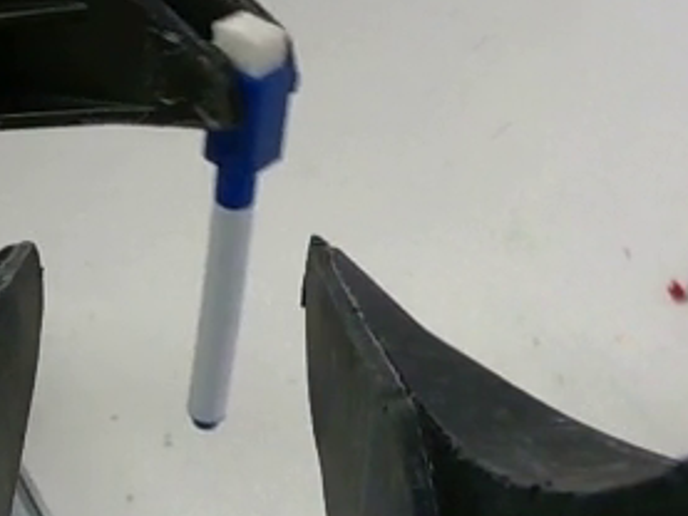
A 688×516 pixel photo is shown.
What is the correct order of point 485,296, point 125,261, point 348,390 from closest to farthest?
point 348,390
point 485,296
point 125,261

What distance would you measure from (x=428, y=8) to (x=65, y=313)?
14.06 inches

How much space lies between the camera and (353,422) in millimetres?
100

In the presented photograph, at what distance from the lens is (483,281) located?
0.605 m

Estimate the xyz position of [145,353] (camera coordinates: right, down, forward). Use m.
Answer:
(-0.132, 0.063, 0.644)

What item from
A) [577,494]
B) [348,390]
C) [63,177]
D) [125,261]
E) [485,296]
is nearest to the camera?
[577,494]

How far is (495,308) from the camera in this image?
593 mm

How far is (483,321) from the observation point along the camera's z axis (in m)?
0.591

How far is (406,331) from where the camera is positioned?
10.9 centimetres

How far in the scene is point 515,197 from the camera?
632mm

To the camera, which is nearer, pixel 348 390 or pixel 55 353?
pixel 348 390

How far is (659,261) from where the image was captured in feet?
1.908

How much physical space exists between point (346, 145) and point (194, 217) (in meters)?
0.120

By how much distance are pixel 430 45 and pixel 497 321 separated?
0.240 meters

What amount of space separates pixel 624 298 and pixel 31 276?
480 millimetres

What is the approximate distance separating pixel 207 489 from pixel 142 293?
0.156 meters

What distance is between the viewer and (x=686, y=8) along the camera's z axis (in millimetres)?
681

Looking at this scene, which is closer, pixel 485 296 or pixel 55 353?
pixel 485 296

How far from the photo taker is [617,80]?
662mm

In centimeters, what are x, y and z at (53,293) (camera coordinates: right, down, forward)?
(-21.1, 2.7, 69.5)

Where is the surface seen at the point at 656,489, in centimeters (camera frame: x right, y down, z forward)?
(1.2, 0.9, 4.2)

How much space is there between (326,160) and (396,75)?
0.086 meters
